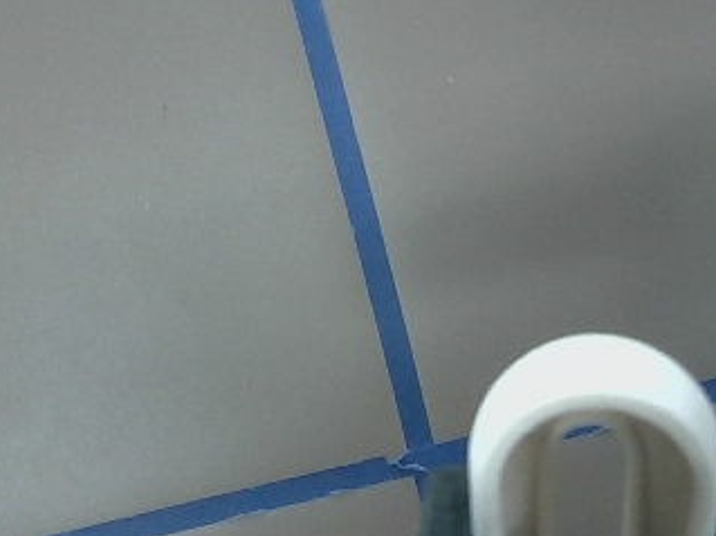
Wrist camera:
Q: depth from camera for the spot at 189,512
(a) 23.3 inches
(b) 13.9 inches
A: b
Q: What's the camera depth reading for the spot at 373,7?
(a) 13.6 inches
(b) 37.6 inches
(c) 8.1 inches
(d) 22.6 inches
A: a
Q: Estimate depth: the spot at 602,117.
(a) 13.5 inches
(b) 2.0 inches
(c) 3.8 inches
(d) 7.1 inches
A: a
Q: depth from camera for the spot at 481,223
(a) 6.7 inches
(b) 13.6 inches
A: b
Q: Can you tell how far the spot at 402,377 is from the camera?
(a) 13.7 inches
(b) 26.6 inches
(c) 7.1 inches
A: a
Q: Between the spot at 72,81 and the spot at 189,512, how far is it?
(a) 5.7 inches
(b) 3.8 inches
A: a
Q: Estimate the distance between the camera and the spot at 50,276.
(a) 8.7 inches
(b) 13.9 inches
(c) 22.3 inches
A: b
